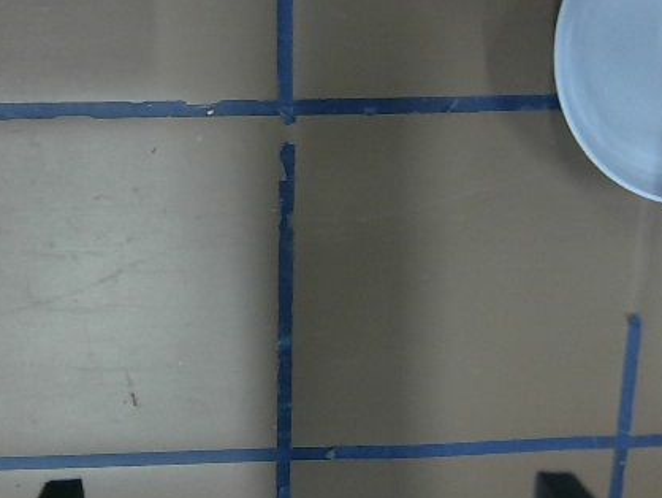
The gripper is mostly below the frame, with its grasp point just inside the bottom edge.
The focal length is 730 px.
The fingertips would draw level with the plate at x=624, y=27 after a forward move of 32.6 cm.
In the camera picture, the vertical way to aim at the plate at x=624, y=27 is up.
The side-to-side move that centers the gripper on the plate at x=624, y=27 is 23.0 cm right.
